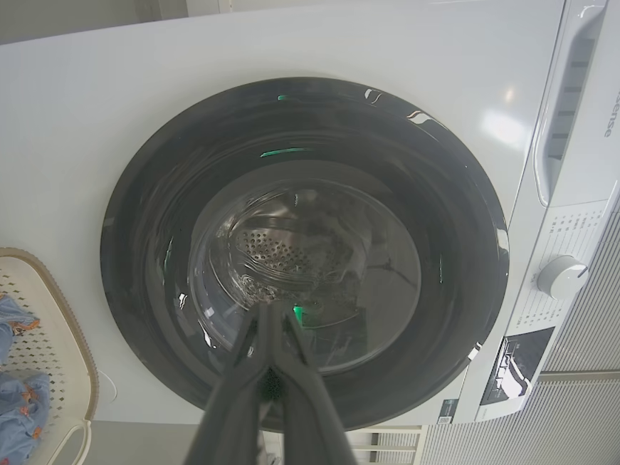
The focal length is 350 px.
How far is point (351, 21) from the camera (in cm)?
30.5
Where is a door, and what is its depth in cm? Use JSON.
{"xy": [144, 285], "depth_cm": 41.9}
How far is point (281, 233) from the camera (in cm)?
45.9
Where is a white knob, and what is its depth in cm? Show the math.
Location: (562, 276)
Endpoints: (550, 296), (574, 258)
Span in the image = √((574 − 550)² + (296 − 258)²) = 45 px
Real span ≈ 5.2 cm
Depth = focal length × real span ÷ span in the image = 350 × 5.2 ÷ 45 = 40.4 cm
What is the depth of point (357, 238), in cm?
44.4
